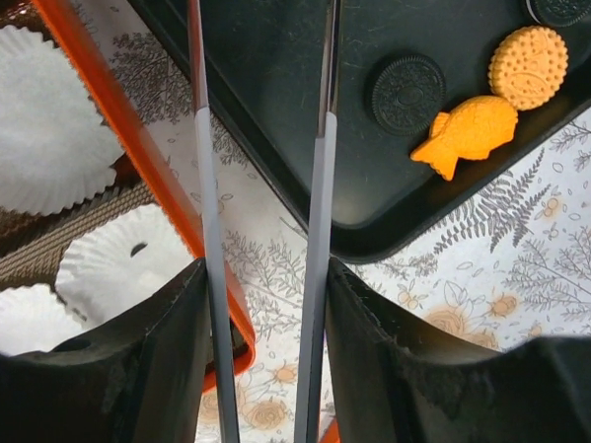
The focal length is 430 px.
The separation between the fingertips and the fish-shaped cookie measures 168 millimetres.
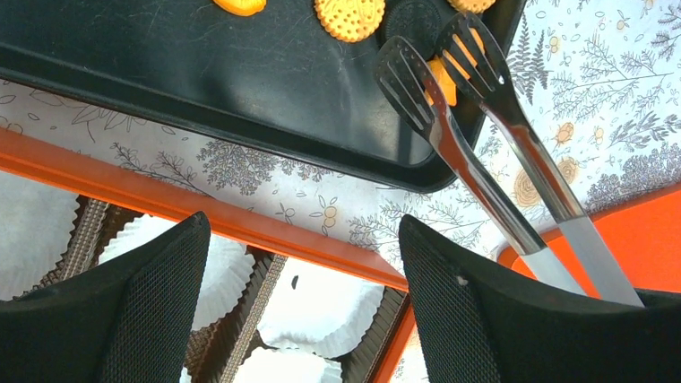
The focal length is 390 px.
The separation between the fingertips and the orange box seen at (38,161) measures 137 millimetres.
